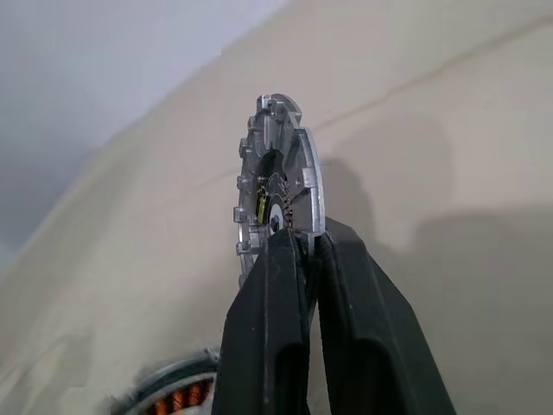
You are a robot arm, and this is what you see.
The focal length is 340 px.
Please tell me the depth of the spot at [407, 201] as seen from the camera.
around 14.2 centimetres
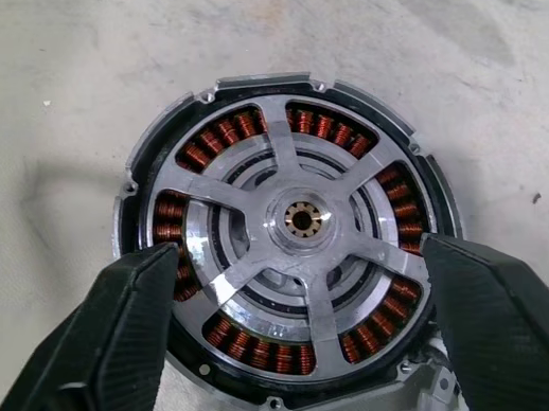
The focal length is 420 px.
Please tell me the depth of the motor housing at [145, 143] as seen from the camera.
around 11.8 centimetres
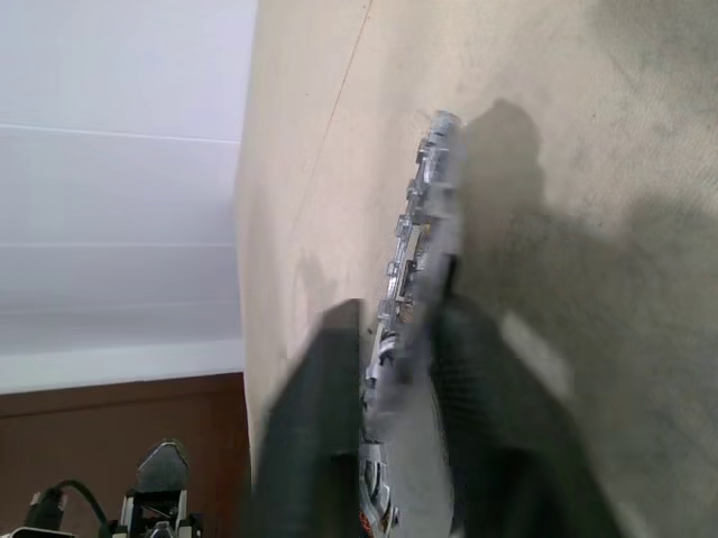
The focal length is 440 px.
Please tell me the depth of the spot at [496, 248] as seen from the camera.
around 10.7 centimetres
